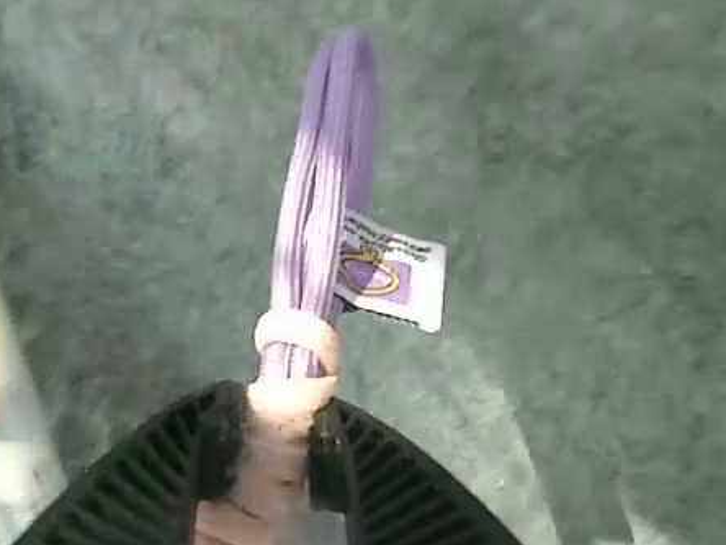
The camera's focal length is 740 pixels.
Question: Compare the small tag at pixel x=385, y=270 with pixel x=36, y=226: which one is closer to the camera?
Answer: the small tag at pixel x=385, y=270

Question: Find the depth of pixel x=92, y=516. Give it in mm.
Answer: ~92 millimeters

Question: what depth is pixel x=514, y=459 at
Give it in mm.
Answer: ~266 millimeters

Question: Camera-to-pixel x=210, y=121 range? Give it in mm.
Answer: ~250 millimeters

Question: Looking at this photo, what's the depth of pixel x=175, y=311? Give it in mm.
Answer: ~254 millimeters

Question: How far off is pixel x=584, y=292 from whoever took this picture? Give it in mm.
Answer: ~263 millimeters

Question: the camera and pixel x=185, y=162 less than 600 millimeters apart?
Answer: yes

